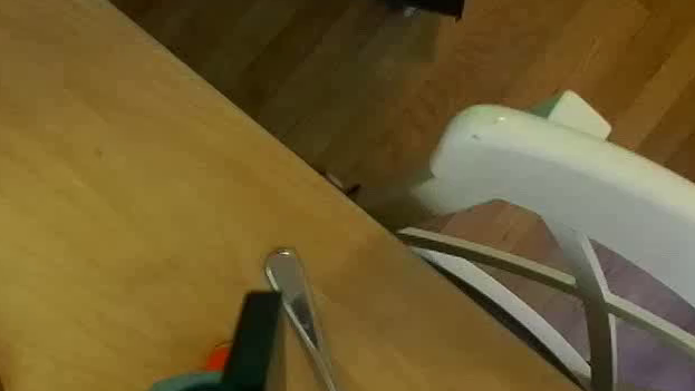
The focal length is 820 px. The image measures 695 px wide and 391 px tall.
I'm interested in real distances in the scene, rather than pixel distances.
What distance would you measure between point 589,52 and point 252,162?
105.2cm

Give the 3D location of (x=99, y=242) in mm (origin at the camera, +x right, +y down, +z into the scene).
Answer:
(-161, 31, 532)

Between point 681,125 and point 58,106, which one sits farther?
point 681,125

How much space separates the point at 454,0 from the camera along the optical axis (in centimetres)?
138.3

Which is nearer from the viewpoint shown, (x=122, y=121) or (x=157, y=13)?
(x=122, y=121)

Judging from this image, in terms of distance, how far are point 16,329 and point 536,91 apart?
3.593 feet

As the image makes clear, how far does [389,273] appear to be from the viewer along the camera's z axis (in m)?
0.56

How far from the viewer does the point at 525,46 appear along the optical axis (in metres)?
1.43

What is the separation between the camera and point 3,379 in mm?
530

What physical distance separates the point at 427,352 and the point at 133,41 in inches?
11.21

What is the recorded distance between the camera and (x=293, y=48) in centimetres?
139.8

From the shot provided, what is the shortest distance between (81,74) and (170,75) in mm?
55

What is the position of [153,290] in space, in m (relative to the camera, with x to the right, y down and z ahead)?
(-0.127, 0.063, 0.537)

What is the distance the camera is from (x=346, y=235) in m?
0.55

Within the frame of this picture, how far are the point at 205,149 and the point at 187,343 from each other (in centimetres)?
12.9

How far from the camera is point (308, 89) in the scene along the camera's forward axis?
4.600ft

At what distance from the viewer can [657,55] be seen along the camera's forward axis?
145.5 cm

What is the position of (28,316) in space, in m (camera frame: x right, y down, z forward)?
(-0.206, 0.079, 0.530)

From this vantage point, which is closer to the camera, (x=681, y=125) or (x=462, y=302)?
(x=462, y=302)

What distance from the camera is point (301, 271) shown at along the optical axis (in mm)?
544

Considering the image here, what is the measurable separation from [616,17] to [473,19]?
0.26 meters
